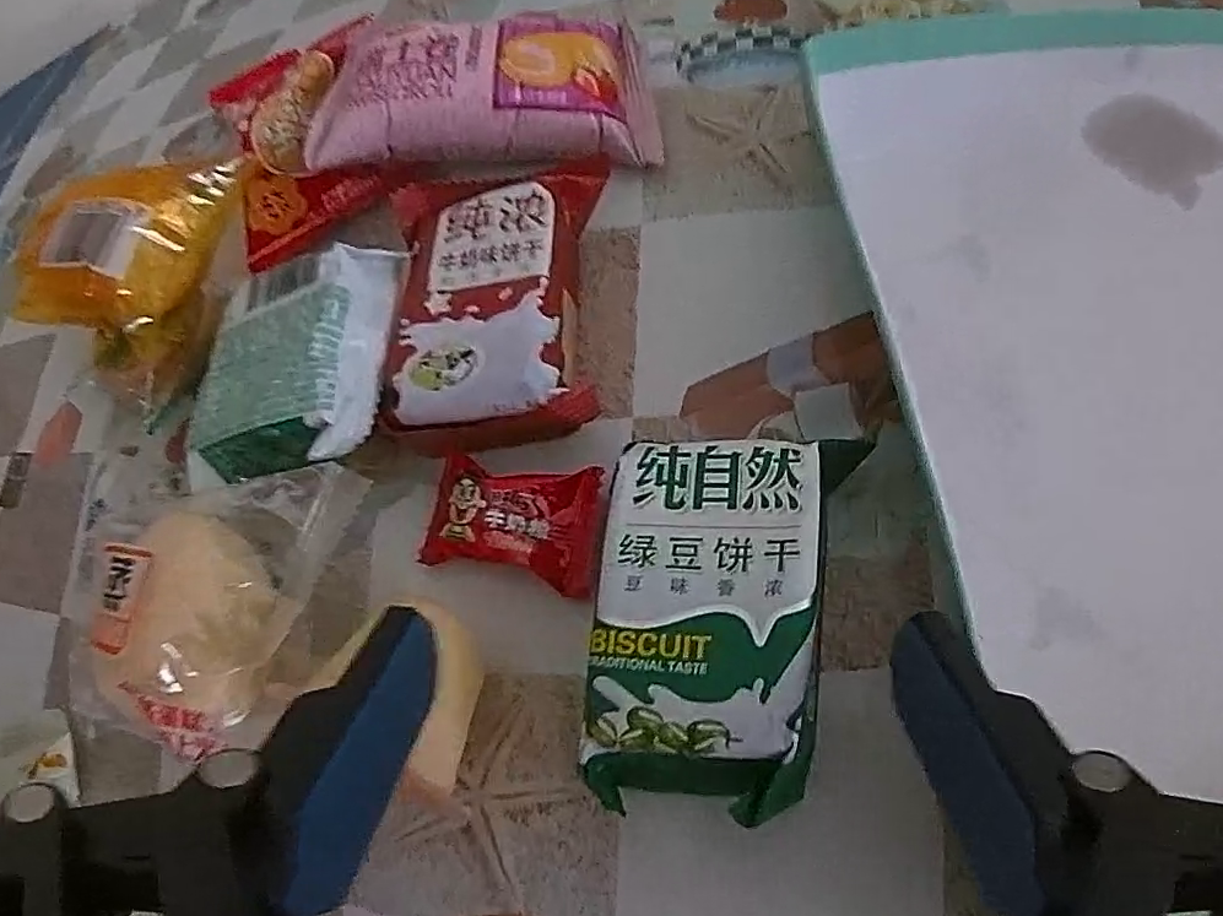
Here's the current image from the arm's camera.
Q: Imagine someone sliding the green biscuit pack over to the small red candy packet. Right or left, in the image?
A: left
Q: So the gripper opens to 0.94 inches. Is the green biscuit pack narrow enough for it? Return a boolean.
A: false
